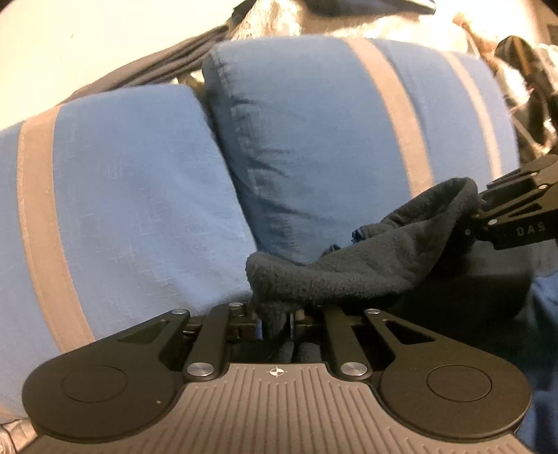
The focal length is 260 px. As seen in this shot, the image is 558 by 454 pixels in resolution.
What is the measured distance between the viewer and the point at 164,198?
8.25 inches

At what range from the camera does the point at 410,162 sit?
259 millimetres

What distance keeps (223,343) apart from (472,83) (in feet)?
1.676

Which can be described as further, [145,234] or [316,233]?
[316,233]

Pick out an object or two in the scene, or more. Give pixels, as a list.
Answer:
- dark fleece garment [348,265]

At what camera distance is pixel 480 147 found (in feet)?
0.958

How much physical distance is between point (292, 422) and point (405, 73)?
367 millimetres

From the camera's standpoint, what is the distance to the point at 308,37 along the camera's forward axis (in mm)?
250

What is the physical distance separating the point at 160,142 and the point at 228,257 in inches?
5.04

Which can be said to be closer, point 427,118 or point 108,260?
point 108,260

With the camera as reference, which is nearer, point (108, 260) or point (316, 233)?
point (108, 260)

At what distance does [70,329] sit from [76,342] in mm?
14

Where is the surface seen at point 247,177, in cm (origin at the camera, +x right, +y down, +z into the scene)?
(-2.8, -5.0, 23.7)

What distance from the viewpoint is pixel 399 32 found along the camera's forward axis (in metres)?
0.351

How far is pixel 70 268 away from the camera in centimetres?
16.6

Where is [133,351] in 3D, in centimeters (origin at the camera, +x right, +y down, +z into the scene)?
(-4.2, 3.5, 6.1)

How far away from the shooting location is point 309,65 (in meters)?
0.239

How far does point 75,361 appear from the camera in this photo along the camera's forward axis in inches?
1.94
